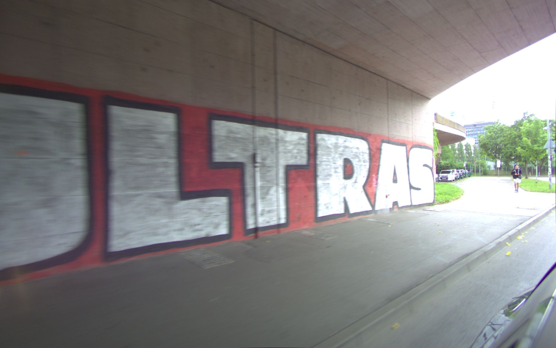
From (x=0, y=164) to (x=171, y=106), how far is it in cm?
236

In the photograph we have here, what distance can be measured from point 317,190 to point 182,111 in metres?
3.88

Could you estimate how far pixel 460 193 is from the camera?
53.7 ft

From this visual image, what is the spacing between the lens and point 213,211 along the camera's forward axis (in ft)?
17.8

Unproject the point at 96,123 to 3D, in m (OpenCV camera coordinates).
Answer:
(-2.62, -0.66, 4.24)

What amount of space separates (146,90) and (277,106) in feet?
9.44

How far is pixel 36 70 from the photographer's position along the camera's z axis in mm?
3814

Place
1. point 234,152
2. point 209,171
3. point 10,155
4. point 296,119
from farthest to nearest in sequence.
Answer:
point 296,119
point 234,152
point 209,171
point 10,155

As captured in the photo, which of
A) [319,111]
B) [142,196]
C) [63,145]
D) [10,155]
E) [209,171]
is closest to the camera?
[10,155]

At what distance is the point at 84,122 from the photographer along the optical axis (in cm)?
414

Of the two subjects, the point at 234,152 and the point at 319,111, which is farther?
the point at 319,111

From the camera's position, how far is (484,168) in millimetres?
76893

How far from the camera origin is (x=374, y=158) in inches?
363

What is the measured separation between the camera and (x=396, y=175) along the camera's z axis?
33.3 ft

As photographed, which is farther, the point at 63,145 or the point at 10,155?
the point at 63,145

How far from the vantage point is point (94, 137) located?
13.9ft

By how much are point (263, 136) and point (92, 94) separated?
320 cm

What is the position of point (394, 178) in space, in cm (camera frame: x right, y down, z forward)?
(421, 27, 1005)

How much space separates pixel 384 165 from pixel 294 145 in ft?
13.7

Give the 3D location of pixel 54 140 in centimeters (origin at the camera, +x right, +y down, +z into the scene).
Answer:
(-300, -40, 392)

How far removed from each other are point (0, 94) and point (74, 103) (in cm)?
76

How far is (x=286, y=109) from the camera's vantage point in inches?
266

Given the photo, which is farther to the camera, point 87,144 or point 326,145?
point 326,145
